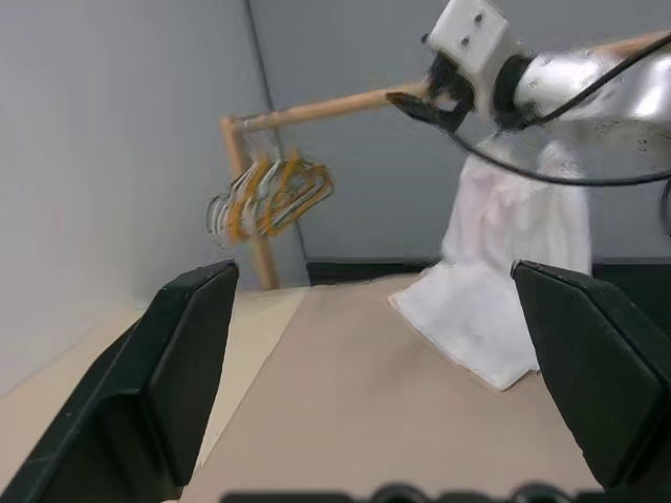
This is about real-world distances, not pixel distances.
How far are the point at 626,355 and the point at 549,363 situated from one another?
26 millimetres

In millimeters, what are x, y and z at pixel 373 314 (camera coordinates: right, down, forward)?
(59, 94, 620)

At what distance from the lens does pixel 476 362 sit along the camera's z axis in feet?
1.515

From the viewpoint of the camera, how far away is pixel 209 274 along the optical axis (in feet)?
0.289

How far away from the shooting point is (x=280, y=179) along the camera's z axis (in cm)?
70.5

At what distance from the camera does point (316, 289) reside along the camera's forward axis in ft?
2.454

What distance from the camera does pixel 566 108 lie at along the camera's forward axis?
29.5 centimetres

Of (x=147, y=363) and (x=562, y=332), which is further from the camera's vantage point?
(x=562, y=332)

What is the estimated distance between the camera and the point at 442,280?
0.570 meters

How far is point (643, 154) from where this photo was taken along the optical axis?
305 millimetres

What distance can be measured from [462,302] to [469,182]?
154 millimetres

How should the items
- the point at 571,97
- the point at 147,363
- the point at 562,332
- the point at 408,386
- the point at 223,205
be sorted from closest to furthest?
the point at 147,363
the point at 562,332
the point at 571,97
the point at 408,386
the point at 223,205

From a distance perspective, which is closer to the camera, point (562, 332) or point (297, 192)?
point (562, 332)

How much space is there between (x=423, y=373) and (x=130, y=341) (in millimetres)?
436

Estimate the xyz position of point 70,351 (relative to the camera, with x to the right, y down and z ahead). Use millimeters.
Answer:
(-456, 172, 706)

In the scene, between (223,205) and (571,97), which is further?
(223,205)

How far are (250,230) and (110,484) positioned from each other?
1.974 feet

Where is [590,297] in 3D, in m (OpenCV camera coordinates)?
(0.047, 0.008, 0.075)

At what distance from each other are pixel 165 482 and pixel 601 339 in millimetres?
80

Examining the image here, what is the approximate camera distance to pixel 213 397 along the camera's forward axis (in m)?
0.084

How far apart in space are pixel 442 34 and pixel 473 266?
1.017ft

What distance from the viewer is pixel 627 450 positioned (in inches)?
2.56

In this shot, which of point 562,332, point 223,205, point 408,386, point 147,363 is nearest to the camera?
point 147,363
